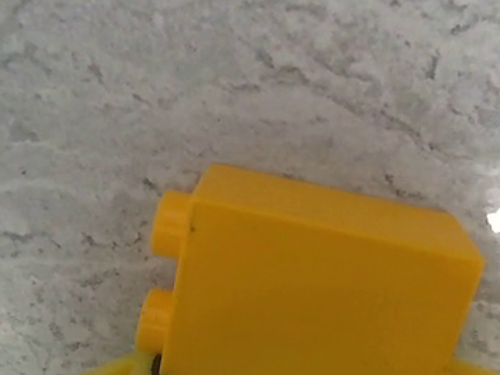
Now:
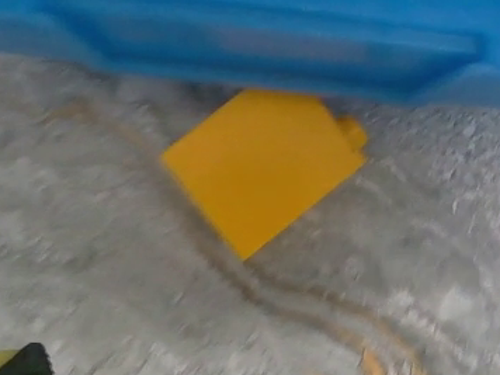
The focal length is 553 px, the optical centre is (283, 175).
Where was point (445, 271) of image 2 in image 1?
out of view
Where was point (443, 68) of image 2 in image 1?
out of view
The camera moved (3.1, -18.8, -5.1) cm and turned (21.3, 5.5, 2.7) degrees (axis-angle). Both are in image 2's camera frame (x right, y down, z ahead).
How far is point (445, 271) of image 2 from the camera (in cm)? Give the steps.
Match in image 1: out of view, so can't triangulate
Depth ≈ 14.6 cm
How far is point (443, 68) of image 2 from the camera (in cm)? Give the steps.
Match in image 1: out of view, so can't triangulate
Depth ≈ 10.2 cm
